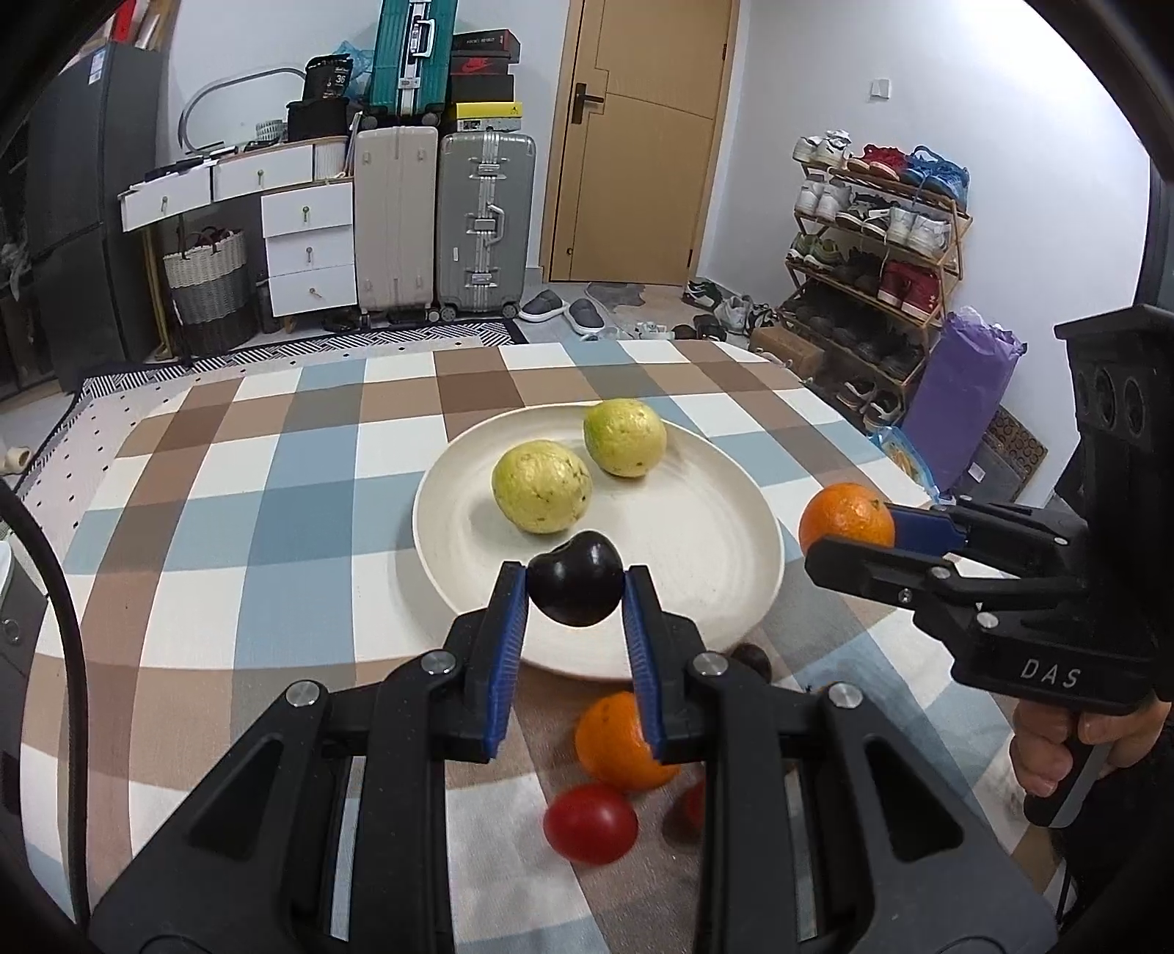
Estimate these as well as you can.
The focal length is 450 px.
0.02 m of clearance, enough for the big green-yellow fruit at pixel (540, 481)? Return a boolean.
false

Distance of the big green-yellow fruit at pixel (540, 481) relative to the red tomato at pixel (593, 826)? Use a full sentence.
From the red tomato at pixel (593, 826) to the big green-yellow fruit at pixel (540, 481) it is 0.174 m.

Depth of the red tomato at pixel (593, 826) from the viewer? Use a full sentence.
Measured from the camera, the red tomato at pixel (593, 826) is 0.123 m away.

